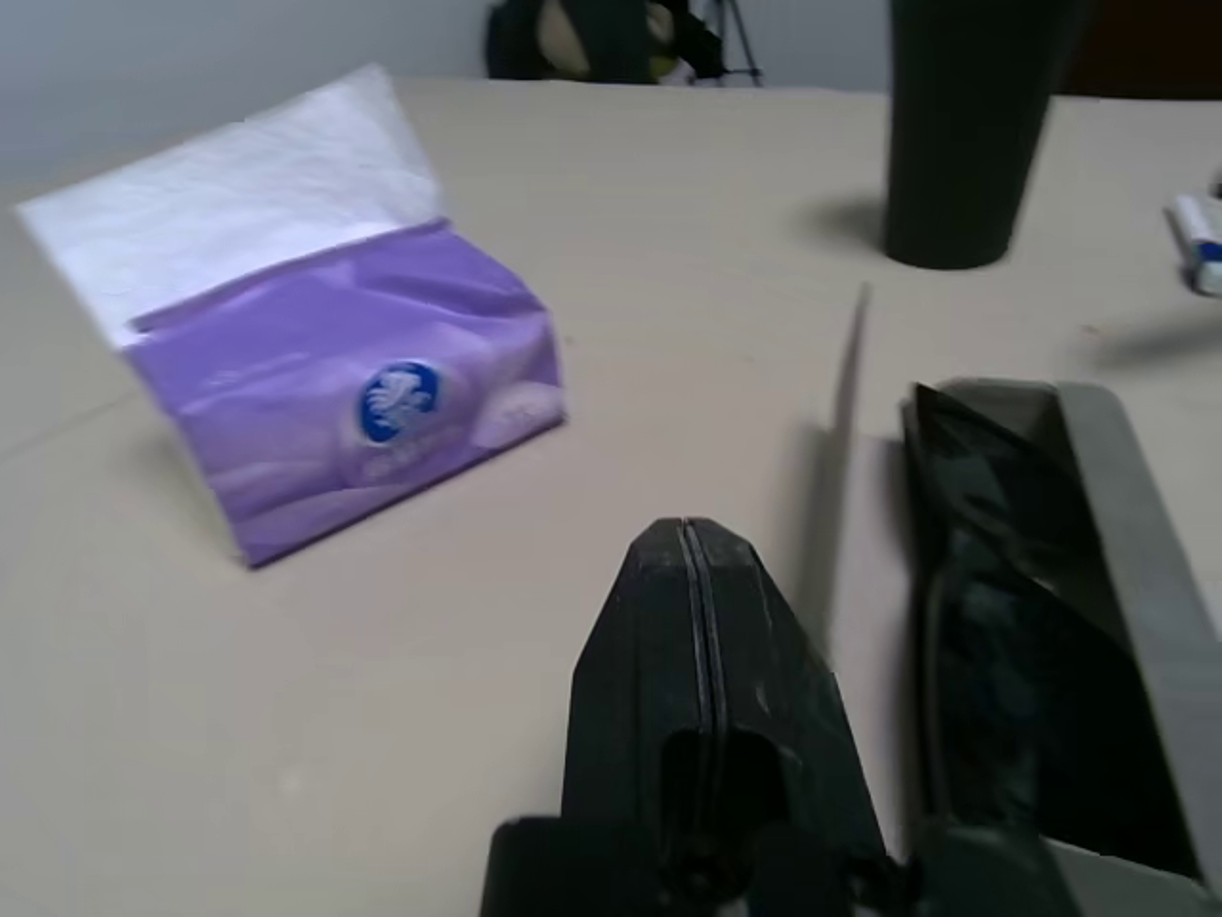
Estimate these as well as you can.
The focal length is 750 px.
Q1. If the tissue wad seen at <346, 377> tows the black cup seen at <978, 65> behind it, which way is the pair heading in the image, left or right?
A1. Left.

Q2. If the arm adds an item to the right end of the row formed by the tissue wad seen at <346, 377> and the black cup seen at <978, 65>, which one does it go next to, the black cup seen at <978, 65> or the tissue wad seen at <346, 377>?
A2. The black cup.

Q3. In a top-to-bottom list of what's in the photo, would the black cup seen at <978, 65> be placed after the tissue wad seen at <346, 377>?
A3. No.

